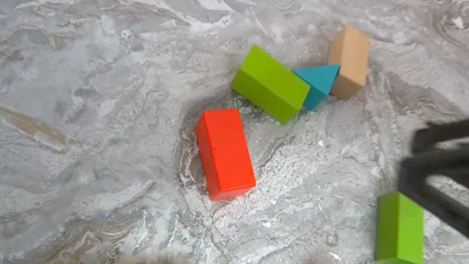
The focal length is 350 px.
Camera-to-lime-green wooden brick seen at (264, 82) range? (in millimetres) 282 mm
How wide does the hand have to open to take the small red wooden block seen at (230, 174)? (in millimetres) 35 mm
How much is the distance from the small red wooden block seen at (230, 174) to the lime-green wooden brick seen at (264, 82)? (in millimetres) 80 mm
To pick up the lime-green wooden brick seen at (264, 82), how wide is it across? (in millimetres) 38 mm
